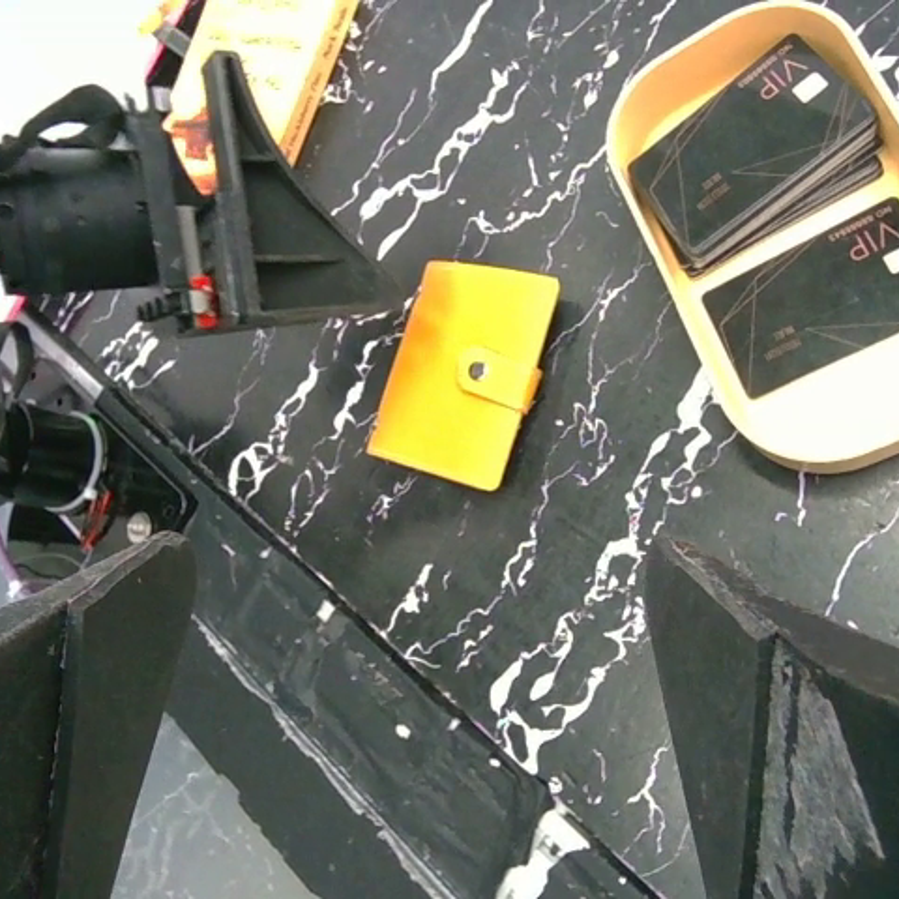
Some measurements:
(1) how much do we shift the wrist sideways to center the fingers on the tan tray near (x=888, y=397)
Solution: Right 178 mm
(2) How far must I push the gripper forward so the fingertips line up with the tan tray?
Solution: 135 mm
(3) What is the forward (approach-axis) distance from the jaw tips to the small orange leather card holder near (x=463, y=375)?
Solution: 196 mm
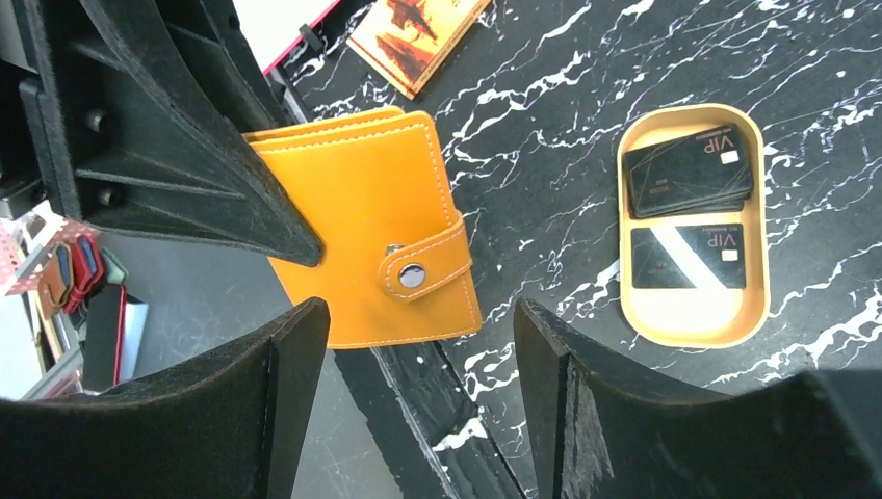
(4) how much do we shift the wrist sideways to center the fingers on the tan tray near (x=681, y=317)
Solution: Right 211 mm
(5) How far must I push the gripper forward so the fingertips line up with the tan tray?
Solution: 116 mm
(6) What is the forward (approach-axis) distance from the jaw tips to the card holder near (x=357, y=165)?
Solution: 36 mm
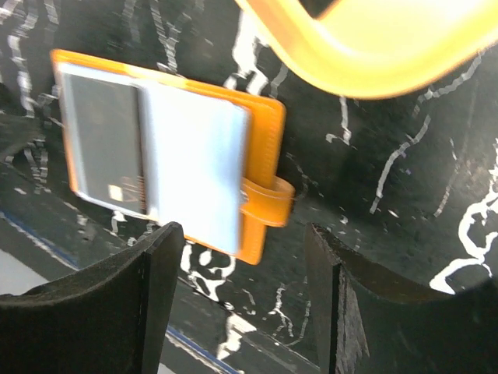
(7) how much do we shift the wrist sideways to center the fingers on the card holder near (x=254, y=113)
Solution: Right 7 mm
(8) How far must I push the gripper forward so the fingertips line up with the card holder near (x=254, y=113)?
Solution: 57 mm
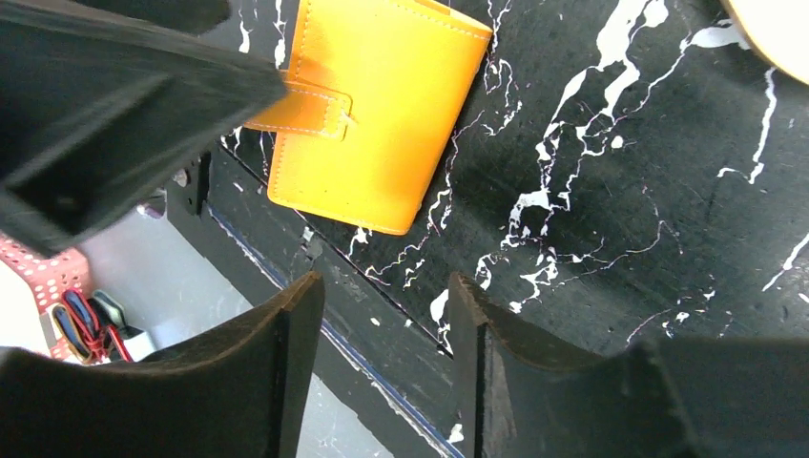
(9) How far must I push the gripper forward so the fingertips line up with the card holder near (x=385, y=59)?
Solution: 75 mm
